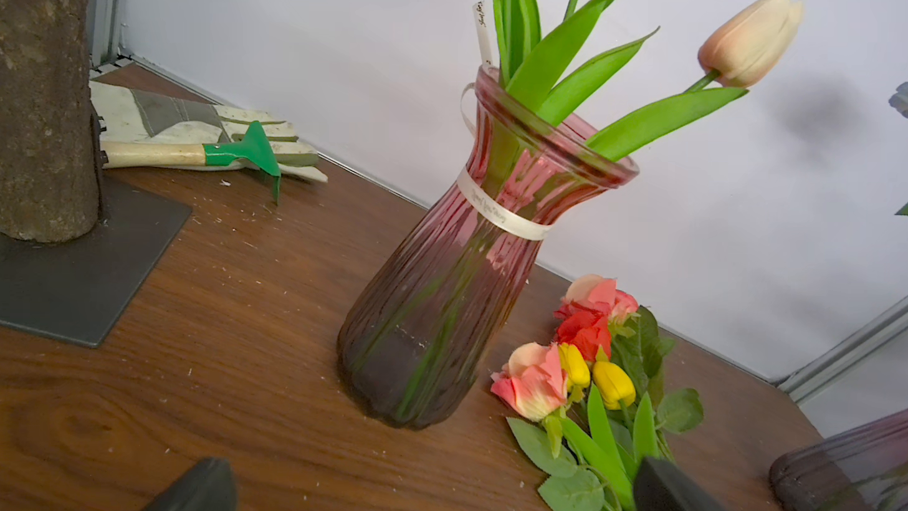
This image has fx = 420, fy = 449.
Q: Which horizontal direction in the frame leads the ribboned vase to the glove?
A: left
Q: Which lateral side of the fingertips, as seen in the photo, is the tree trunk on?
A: left
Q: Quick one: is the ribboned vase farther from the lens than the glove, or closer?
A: closer
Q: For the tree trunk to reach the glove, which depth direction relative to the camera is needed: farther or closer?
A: farther
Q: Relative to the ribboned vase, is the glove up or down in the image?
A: up
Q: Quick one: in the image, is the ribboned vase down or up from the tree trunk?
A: down
